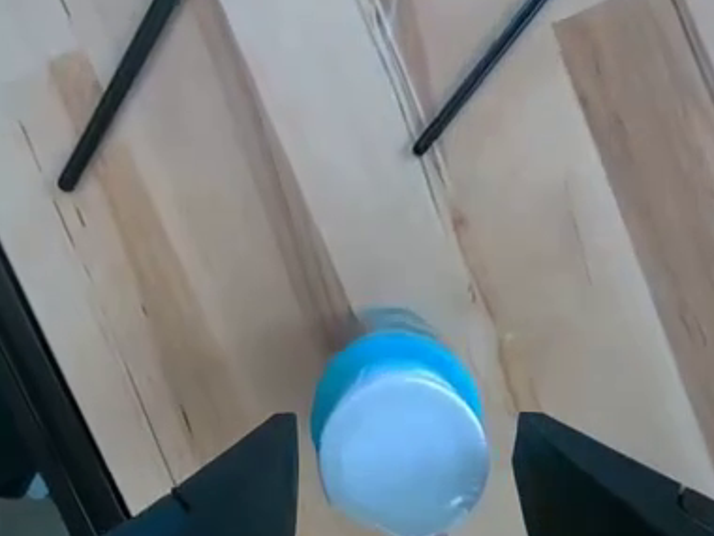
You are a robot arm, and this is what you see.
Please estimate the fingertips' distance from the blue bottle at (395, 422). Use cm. Around 1.5 centimetres.
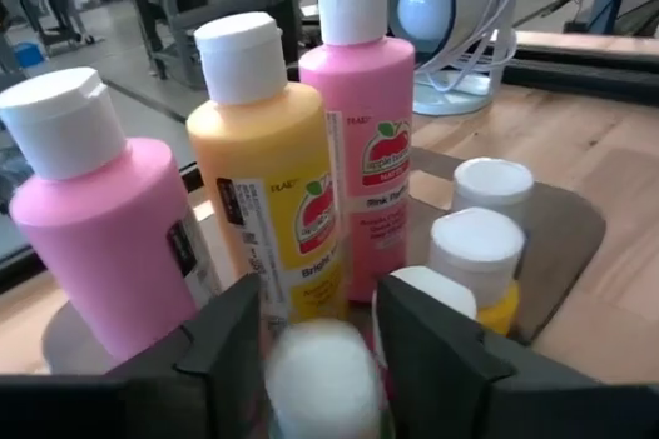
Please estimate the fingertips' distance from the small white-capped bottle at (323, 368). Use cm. Around 2.0 centimetres.
